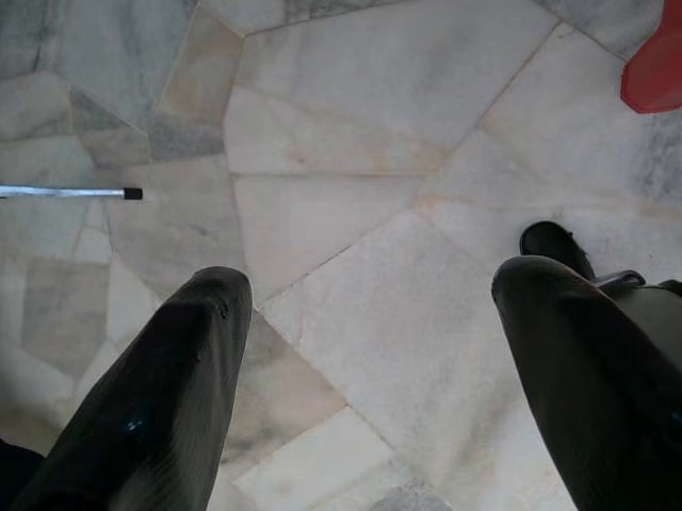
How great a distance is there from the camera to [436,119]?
62.5 cm

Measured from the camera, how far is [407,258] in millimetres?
657

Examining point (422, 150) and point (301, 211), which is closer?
point (422, 150)

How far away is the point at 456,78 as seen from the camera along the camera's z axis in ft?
2.01

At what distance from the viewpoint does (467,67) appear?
60.7 centimetres

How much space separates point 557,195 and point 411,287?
9.51 inches

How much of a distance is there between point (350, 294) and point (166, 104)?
1.563 ft

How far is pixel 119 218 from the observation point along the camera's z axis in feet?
2.76

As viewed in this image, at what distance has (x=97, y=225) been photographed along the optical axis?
86.5cm

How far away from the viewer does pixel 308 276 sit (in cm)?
71.2

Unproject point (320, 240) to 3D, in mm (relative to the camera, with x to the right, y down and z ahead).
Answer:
(-43, -27, 699)

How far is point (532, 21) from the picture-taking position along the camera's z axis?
0.58 meters

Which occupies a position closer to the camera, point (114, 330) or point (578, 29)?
point (578, 29)

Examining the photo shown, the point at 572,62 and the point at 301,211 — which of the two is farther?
the point at 301,211

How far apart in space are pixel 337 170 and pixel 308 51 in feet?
0.63

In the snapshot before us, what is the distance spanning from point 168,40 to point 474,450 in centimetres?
85.3

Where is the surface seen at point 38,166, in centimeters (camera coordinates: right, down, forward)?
(-65.3, -19.2, 90.6)

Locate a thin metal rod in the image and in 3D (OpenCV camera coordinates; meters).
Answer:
[65, 194], at (-0.505, -0.113, 0.768)

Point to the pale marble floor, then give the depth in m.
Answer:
(352, 171), 0.671 m
